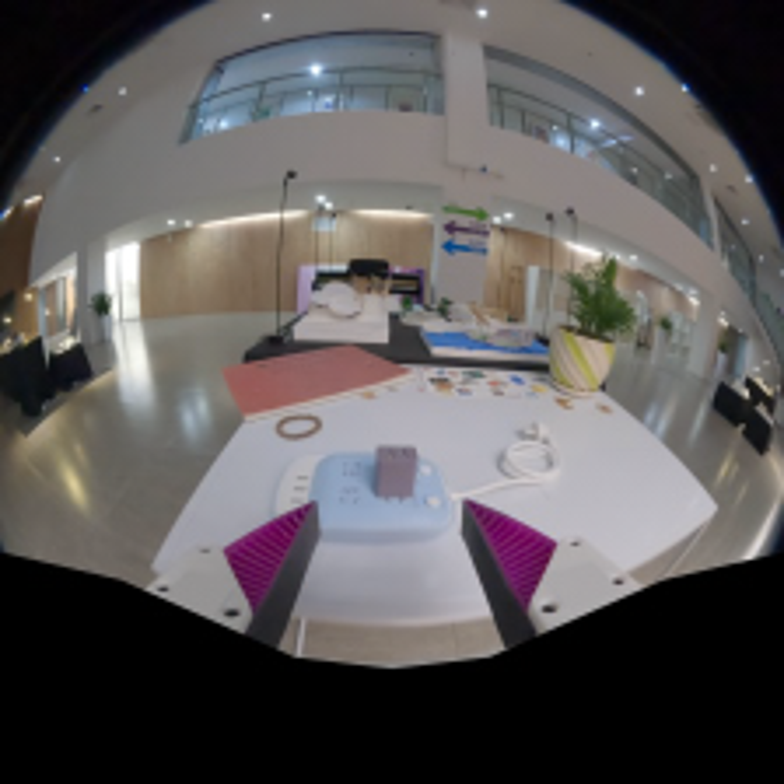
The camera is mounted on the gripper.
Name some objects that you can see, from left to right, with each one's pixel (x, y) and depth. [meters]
1. blue power strip: [341, 484], 0.301 m
2. black chair: [358, 267], 3.831 m
3. purple power adapter: [393, 467], 0.275 m
4. directional sign: [453, 246], 3.418 m
5. white coiled cable: [533, 442], 0.435 m
6. potted green plant: [579, 355], 0.595 m
7. striped plant pot: [579, 365], 0.604 m

